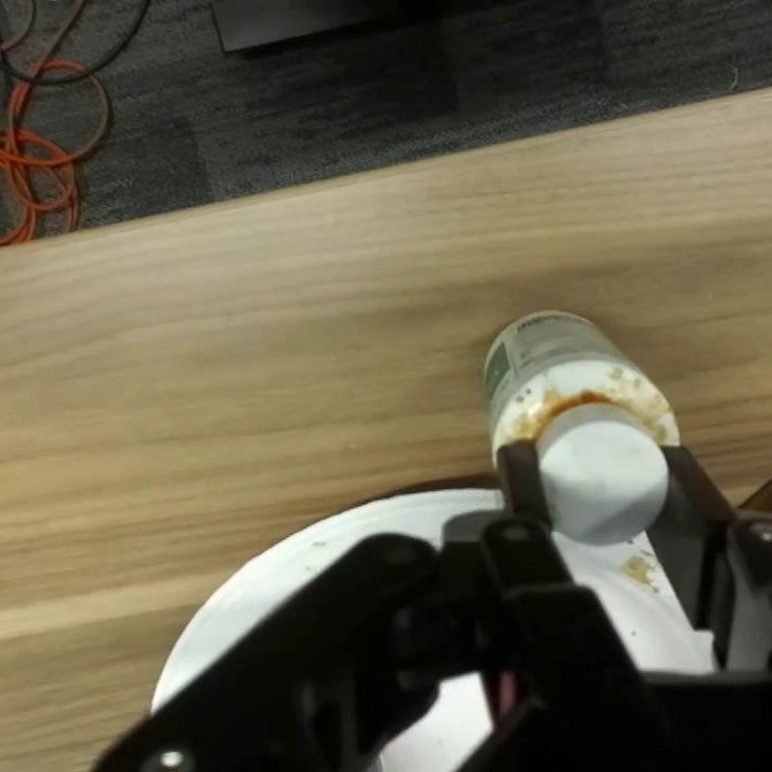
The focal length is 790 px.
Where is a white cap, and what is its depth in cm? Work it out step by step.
Location: (605, 473)
Edge pixels: (584, 404), (622, 540)
Span in the image = √((622 - 584)² + (540 - 404)²) = 141 px
Physical span ≈ 2.9 cm
Distance from the camera = focal length · physical span / span in the image = 790 · 2.9 / 141 = 16.2 cm
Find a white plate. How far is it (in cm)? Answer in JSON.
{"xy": [619, 569], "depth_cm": 25.0}
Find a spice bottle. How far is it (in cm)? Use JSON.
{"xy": [576, 403], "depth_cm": 17.2}
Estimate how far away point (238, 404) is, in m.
0.256
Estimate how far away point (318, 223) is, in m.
0.241
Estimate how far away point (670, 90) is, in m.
1.242
